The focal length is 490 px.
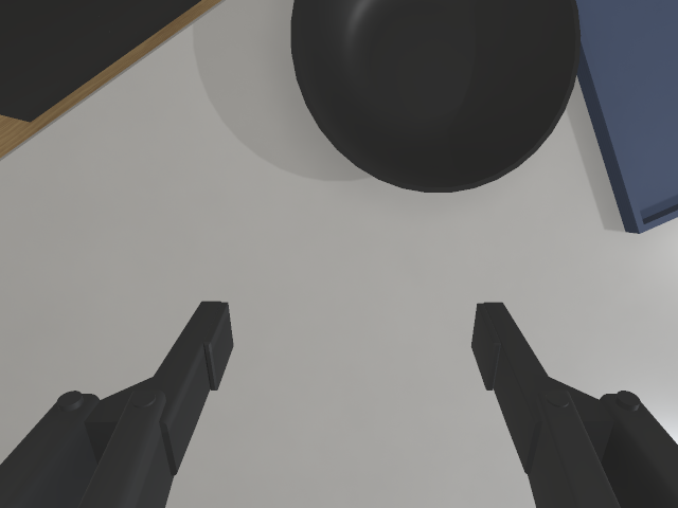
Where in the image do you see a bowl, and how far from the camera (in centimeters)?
[435, 84], 30.0 centimeters

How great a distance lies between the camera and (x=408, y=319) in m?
0.322

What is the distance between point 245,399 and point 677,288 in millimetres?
307

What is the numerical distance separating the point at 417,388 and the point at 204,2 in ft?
3.283

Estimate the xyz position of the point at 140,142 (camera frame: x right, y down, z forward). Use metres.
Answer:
(-0.116, -0.065, 0.296)

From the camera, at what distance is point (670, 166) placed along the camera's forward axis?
319 mm

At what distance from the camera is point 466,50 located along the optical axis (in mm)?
299

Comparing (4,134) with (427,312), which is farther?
(4,134)

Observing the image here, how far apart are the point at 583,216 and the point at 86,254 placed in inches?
12.44

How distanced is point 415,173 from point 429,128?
0.039 metres

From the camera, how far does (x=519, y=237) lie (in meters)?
0.321

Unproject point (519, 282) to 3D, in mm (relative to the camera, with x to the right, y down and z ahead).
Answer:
(122, 19, 325)

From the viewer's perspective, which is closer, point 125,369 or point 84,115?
point 84,115

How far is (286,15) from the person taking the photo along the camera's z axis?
11.52 inches

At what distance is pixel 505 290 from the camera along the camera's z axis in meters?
0.325

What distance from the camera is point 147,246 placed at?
0.997 feet

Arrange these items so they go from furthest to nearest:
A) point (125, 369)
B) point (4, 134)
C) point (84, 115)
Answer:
point (4, 134) > point (125, 369) > point (84, 115)

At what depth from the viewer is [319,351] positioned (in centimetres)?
32.0
